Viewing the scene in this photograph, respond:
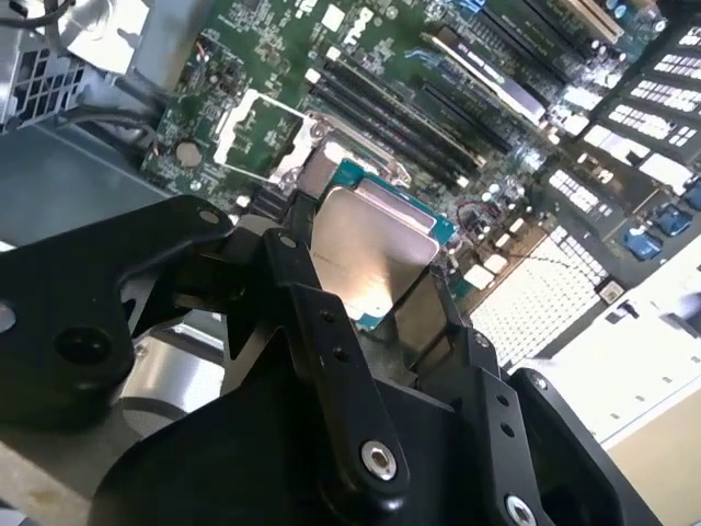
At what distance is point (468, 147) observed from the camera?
0.350 metres

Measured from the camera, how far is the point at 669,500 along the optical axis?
2189mm

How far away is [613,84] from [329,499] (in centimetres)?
38.1

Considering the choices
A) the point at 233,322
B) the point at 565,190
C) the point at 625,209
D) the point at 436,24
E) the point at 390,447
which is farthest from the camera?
the point at 565,190

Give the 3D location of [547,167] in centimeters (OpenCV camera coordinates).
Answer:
(16.7, -8.1, 36.5)

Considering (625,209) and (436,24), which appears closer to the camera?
(625,209)

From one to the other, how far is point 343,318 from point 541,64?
311 mm

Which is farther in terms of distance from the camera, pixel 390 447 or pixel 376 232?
pixel 376 232

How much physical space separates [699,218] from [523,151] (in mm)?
141

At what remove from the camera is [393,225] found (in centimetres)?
13.3

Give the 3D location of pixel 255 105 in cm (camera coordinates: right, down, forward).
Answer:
(-7.3, -12.2, 33.7)

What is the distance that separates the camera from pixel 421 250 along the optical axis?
13.9 centimetres

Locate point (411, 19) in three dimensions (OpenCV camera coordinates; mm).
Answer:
(44, -174, 307)

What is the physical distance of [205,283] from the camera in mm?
97

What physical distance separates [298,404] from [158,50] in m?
0.344

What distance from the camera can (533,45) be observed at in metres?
0.316

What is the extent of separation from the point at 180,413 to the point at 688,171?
44.3 centimetres

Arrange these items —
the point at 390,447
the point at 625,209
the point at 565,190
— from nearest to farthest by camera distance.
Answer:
the point at 390,447
the point at 625,209
the point at 565,190

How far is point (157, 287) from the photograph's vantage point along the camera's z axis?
0.091m

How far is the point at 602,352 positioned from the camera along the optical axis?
0.507 meters

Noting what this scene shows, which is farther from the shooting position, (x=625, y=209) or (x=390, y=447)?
(x=625, y=209)

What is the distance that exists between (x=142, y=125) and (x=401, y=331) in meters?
0.308

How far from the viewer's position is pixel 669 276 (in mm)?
246
